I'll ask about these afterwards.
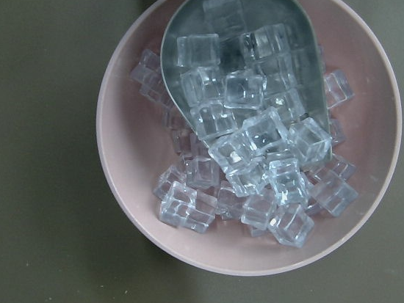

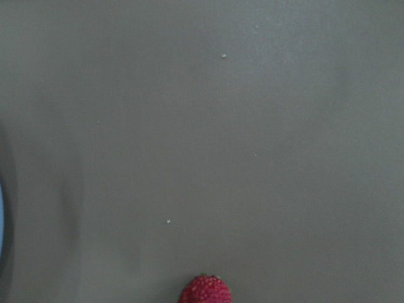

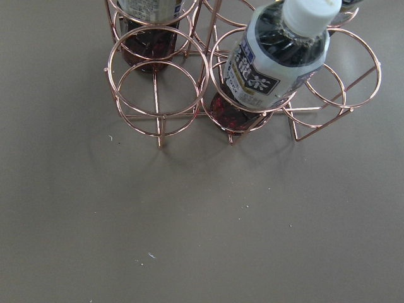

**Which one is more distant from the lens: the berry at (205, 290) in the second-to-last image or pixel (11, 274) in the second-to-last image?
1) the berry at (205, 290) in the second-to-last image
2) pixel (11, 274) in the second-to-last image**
2)

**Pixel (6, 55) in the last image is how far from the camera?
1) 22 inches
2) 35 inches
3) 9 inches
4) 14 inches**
4)

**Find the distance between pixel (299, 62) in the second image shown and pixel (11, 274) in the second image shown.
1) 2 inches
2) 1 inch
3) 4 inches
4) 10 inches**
4)

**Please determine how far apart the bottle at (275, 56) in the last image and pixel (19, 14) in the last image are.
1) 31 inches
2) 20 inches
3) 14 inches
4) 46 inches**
3)

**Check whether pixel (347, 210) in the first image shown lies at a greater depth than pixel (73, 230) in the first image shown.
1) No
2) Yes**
1)

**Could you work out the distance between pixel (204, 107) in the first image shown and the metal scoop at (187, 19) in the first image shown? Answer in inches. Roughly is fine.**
2 inches

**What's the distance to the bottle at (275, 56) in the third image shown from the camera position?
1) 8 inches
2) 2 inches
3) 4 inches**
1)

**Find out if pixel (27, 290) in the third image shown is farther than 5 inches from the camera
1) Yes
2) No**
1)

